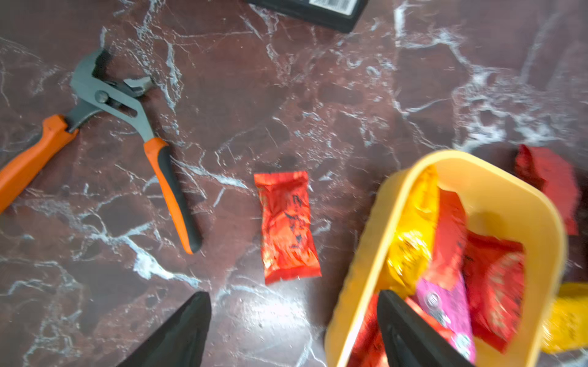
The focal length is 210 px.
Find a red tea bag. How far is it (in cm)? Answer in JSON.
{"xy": [288, 251], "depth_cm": 18.9}
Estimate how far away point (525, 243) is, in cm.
20.5
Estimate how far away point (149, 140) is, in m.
0.193
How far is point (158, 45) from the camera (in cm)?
21.4
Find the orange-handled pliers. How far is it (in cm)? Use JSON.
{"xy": [107, 96], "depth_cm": 19.3}
